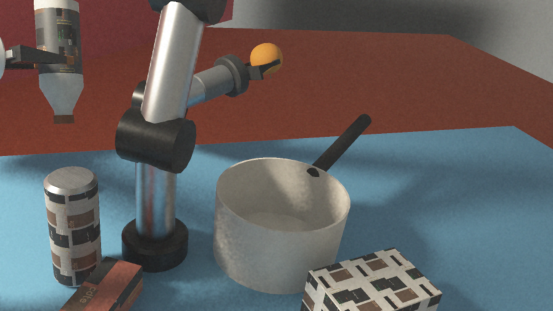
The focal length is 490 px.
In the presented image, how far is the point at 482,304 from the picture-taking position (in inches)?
24.64

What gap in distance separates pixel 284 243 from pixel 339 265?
6.7cm

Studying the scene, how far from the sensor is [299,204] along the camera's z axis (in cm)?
71.9

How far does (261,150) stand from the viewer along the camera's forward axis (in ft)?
2.983

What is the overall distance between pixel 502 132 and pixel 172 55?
88.5cm

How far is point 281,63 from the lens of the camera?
2.993 ft

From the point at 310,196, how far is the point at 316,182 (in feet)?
0.082

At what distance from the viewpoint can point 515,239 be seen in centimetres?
76.2

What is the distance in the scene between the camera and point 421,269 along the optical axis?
26.37 inches

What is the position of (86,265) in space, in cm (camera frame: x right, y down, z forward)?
(-21.3, 12.3, 55.0)

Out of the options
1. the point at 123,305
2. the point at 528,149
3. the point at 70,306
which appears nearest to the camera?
the point at 70,306

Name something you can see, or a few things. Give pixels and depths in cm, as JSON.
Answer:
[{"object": "pot", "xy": [281, 208], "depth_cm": 73.0}, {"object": "bottle", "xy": [64, 42], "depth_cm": 73.9}, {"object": "can", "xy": [73, 223], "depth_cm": 51.6}]

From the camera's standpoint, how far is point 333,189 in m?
0.667

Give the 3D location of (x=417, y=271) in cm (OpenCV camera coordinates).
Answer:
(16.2, 13.3, 56.6)

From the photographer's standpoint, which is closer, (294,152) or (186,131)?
(186,131)

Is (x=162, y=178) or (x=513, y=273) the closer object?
(x=162, y=178)

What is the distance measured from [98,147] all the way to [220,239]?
2.243 metres

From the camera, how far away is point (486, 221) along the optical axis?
0.798 meters
